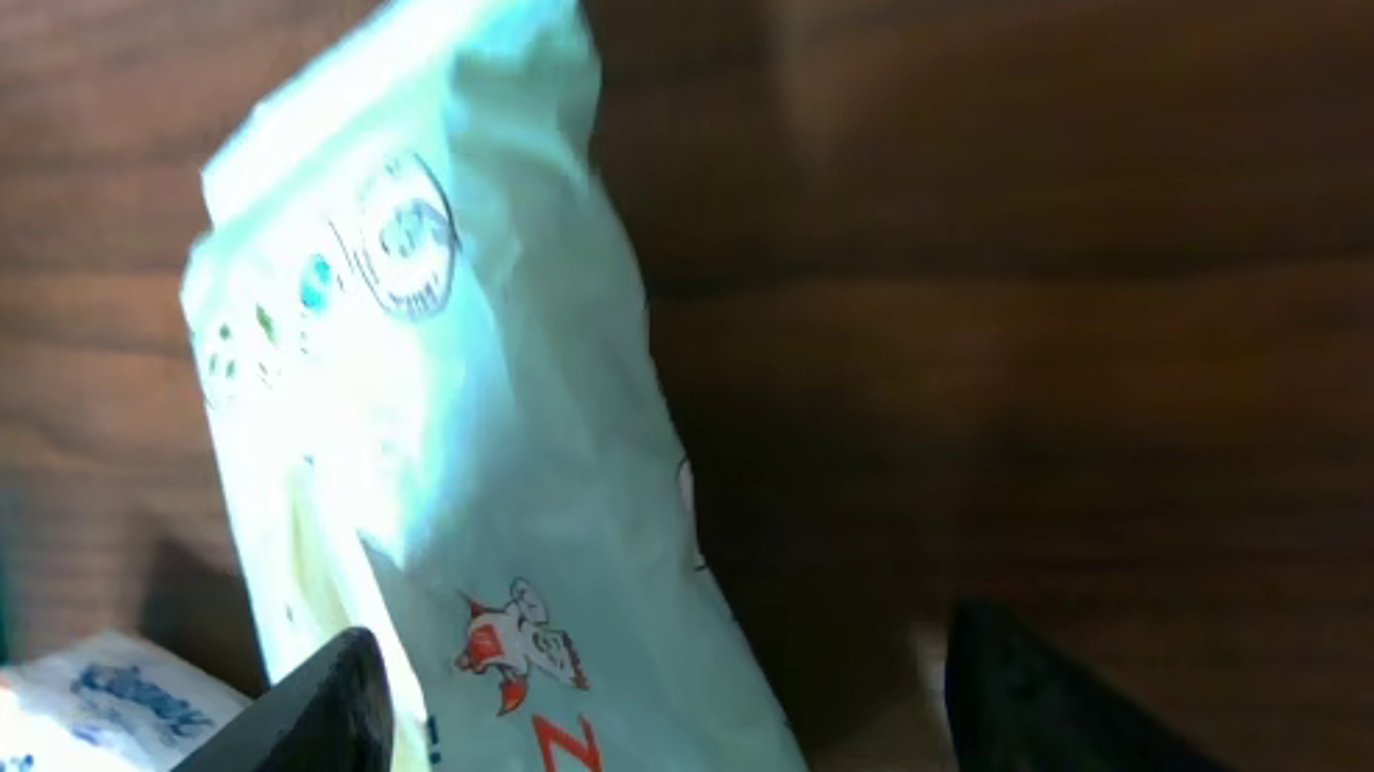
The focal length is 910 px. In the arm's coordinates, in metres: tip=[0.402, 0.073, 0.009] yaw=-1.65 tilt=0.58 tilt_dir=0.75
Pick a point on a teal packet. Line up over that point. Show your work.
Teal packet: at (455, 461)
Where the gripper would land: (639, 693)
Error right in the picture ≈ -0.012 m
Error up in the picture ≈ 0.025 m
Picture right, in the arm's axes = (cos(yaw), sin(yaw)) = (cos(-1.65), sin(-1.65)) = (-0.079, -0.997)
Picture up, in the arm's axes = (-sin(yaw), cos(yaw)) = (0.997, -0.079)
Move = error right × picture right + error up × picture up = -0.012 × (-0.079, -0.997) + 0.025 × (0.997, -0.079) = (0.026, 0.010) m
Goal = tip + move = (0.402, 0.073) + (0.026, 0.010) = (0.428, 0.083) m
Distance to move = √(0.026² + 0.010²) = 0.028 m
Lined up before moving (within 0.02 m)? 0.028 ≥ 0.02, so no
